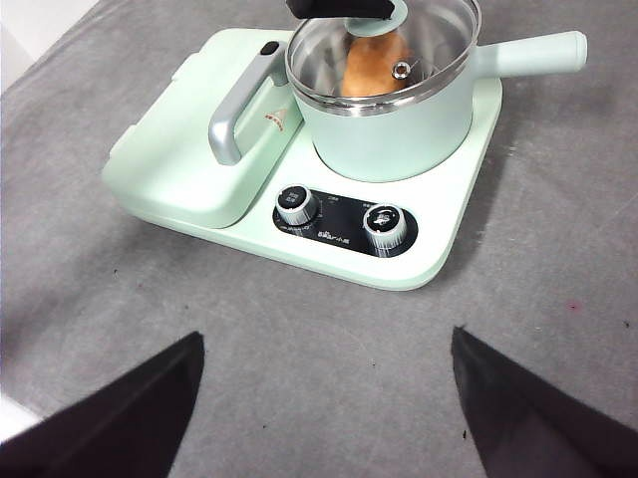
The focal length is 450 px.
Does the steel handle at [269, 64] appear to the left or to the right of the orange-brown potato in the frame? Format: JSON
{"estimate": "left"}
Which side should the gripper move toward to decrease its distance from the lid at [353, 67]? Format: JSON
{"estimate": "right"}
